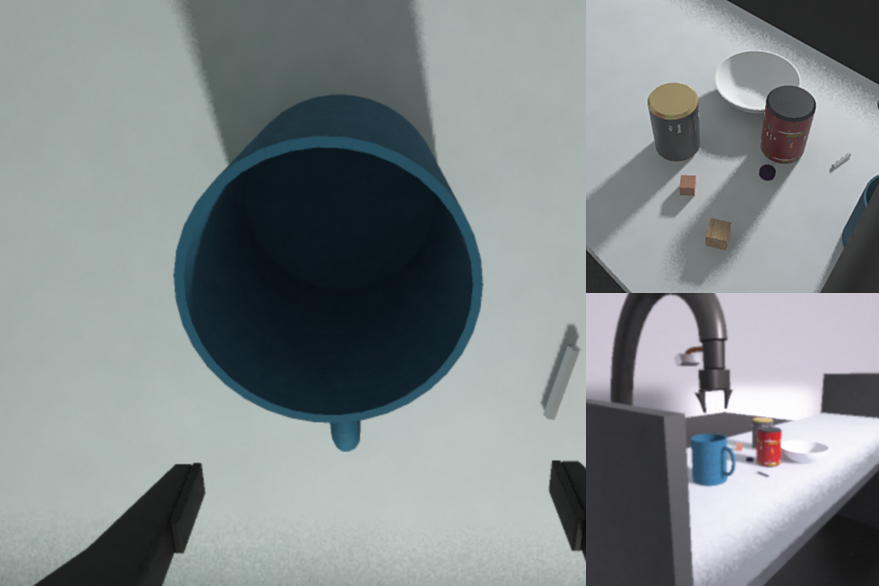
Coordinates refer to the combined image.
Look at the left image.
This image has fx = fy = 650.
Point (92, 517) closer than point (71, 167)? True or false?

false

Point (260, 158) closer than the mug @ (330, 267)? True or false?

true

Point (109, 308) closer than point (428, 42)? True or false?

false

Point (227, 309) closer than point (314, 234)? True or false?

true

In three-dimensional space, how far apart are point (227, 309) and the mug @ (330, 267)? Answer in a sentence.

It comes to 8.4 cm.

